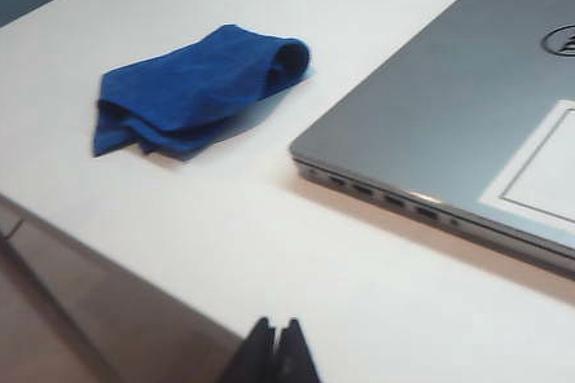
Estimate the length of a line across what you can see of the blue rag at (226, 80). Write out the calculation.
Real size: about 18.8 cm
Edge pixels: (94, 134), (307, 49)
Size in pixels = sqrt((307 - 94)^2 + (134 - 49)^2) = 229 px
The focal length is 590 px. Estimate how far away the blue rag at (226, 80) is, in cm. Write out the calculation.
Distance from the camera = focal length * real size / size in pixels = 590 * 18.8 / 229 = 48.4 cm
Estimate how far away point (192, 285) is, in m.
0.31
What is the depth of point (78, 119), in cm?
52.3
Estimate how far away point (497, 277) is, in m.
0.26
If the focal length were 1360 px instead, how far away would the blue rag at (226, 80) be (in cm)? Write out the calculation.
Distance from the camera = focal length * real size / size in pixels = 1360 * 18.8 / 229 = 111.7 cm
